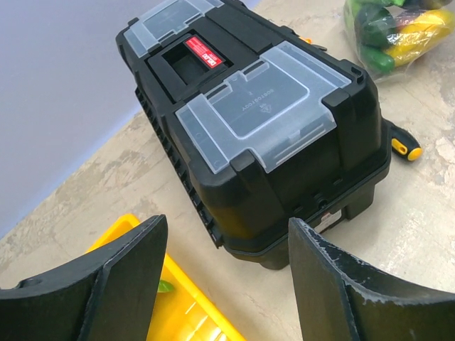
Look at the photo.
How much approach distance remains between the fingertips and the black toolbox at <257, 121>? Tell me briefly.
0.13 m forward.
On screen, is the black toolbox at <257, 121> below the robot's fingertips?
No.
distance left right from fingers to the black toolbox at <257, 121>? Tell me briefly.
0.02 m right to line up with the black toolbox at <257, 121>.
